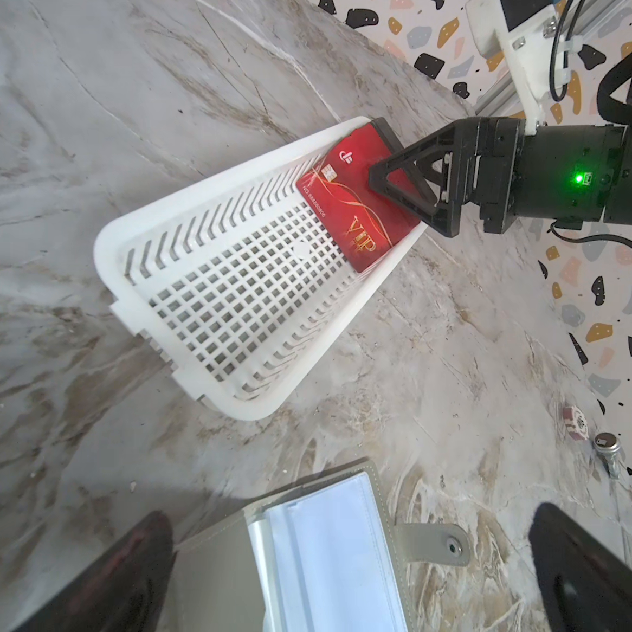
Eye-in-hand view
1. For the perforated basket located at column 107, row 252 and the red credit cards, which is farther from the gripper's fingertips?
the red credit cards
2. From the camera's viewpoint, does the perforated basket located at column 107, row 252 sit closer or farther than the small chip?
closer
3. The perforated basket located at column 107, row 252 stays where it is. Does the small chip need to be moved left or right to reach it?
left
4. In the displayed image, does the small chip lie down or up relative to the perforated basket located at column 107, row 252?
down
